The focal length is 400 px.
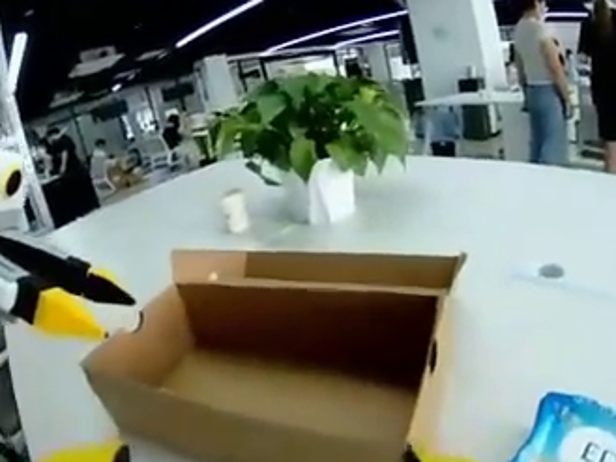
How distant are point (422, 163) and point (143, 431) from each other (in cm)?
102.8

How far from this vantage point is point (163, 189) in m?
1.58

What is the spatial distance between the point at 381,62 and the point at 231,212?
5829 mm

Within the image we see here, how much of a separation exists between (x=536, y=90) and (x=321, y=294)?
8.851ft

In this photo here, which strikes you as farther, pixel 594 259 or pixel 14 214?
pixel 594 259

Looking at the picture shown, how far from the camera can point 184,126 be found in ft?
17.19

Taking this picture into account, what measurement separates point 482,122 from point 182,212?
4077mm

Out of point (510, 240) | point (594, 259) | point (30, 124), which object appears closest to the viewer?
point (594, 259)

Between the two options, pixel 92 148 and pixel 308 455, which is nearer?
pixel 308 455

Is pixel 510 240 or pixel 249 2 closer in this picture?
pixel 510 240

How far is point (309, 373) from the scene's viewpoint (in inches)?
14.60

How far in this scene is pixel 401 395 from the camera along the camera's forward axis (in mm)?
318

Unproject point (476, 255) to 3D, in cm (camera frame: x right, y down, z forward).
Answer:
(24.9, 3.1, 54.3)

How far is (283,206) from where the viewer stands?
0.94 metres

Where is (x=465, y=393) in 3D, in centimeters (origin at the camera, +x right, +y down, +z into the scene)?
(14.3, 14.0, 30.8)

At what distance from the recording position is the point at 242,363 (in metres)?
0.40

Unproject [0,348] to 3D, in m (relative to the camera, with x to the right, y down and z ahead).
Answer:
(-0.923, 0.341, 0.886)

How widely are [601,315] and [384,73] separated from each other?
6.16m

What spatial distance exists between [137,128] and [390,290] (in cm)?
600.2

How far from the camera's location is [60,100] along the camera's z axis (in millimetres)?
4869

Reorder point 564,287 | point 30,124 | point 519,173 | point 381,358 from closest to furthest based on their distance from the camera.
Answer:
point 381,358 < point 564,287 < point 519,173 < point 30,124

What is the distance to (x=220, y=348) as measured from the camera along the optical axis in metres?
0.43

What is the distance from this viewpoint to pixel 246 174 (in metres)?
1.46
